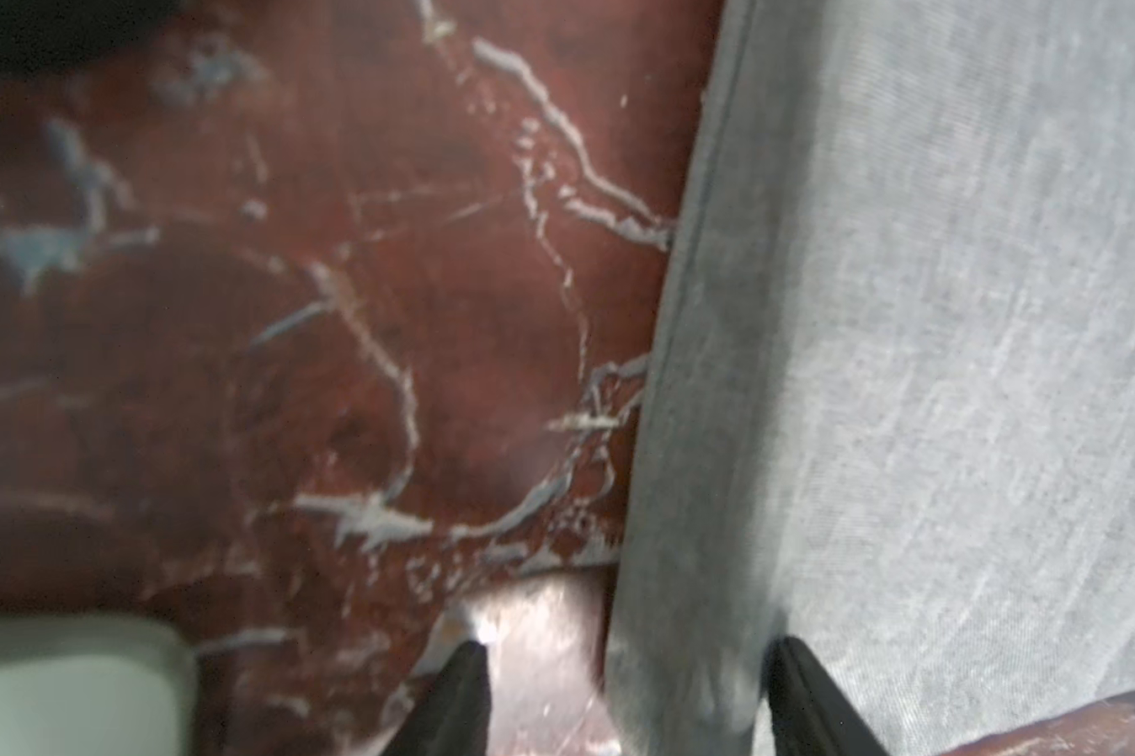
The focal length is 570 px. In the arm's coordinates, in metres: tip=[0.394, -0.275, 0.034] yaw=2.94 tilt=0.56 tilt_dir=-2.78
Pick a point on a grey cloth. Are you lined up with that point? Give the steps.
Grey cloth: at (1048, 345)
Going straight down, the gripper lands at: (601, 622)
Gap right in the picture: about 0.065 m
Gap up in the picture: about 0.049 m
Picture right, in the arm's axes = (cos(yaw), sin(yaw)) = (cos(2.94), sin(2.94)) = (-0.980, 0.200)
Picture up, in the arm's axes = (-sin(yaw), cos(yaw)) = (-0.200, -0.980)
Move = gap right * picture right + gap up * picture up = 0.065 * (-0.980, 0.200) + 0.049 * (-0.200, -0.980) = (-0.074, -0.035) m
Goal = tip + move = (0.394, -0.275) + (-0.074, -0.035) = (0.320, -0.310) m
Distance to move = sqrt((-0.074)^2 + (-0.035)^2) = 0.082 m
Lined up (within 0.02 m)? 0.082 >= 0.02, so no
